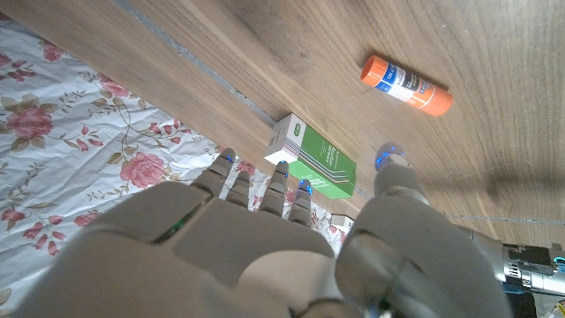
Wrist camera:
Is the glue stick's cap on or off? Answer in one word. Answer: On
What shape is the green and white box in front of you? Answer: A rectangular box
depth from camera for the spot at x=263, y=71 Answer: 29.1 cm
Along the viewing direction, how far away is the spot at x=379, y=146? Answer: 36.3 cm
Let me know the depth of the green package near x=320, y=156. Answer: 37.6 cm
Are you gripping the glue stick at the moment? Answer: No, the glue stick is lying on the wooden surface away from your fingers.
